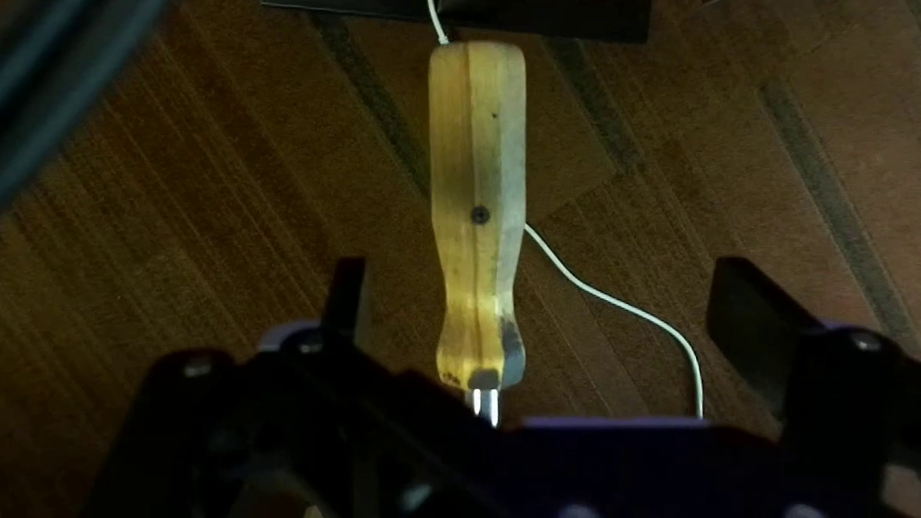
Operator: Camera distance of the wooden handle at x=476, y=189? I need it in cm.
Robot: Around 22.5 cm
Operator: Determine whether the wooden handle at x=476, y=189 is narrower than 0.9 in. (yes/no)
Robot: No
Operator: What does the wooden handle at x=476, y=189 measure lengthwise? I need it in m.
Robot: Around 0.125 m
